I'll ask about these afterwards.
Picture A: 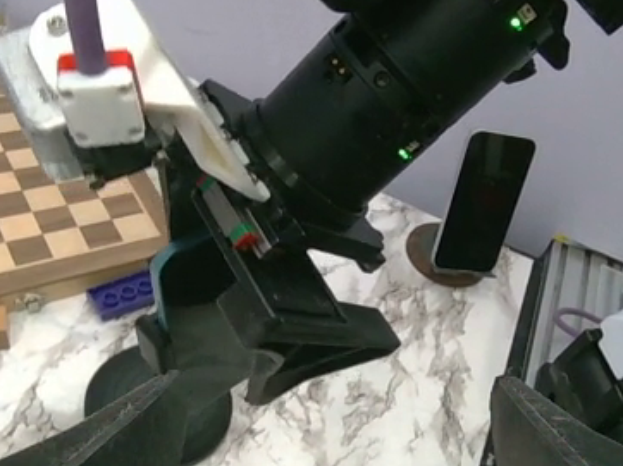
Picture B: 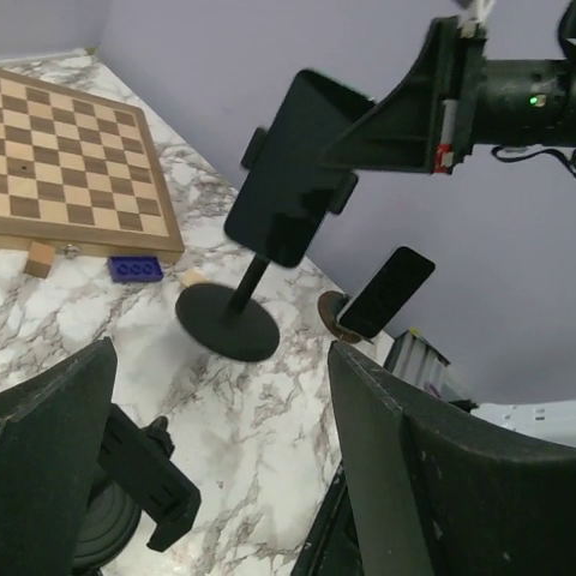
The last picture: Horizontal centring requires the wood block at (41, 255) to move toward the right.
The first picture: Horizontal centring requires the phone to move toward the left.
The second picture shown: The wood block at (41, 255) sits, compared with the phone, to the left in the photo.
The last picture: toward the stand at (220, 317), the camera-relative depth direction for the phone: closer
